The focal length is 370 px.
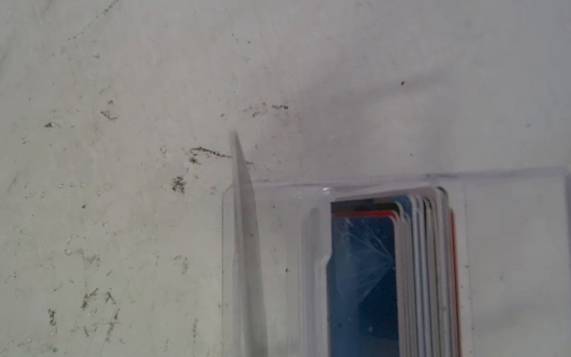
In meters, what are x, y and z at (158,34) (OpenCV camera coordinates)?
(-0.069, -0.072, 0.193)

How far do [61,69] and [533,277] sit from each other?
0.825 ft

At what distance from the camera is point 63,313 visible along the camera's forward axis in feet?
0.60

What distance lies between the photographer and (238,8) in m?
0.19

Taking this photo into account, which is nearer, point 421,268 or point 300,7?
point 421,268

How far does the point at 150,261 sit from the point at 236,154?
6.7 cm

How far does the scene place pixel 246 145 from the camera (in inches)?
7.15

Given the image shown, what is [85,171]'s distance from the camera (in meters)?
0.19

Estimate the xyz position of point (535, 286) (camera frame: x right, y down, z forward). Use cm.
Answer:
(10.4, 4.3, 16.1)

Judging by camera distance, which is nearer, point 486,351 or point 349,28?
point 486,351

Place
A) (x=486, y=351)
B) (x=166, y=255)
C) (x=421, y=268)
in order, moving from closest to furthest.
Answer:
(x=421, y=268), (x=486, y=351), (x=166, y=255)

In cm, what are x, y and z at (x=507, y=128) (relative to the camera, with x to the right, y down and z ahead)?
(9.6, -2.0, 16.9)

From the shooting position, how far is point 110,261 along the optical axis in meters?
0.18

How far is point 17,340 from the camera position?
18.5 centimetres

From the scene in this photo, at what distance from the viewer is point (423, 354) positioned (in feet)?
0.33

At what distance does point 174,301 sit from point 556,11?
21.4cm

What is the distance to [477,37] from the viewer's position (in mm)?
174

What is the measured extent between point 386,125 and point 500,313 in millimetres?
89

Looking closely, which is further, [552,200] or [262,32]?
[262,32]

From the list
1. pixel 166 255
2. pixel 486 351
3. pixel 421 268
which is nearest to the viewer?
pixel 421 268

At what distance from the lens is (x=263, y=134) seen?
181 millimetres

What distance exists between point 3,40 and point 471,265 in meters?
0.27

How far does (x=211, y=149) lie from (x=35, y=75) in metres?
0.11
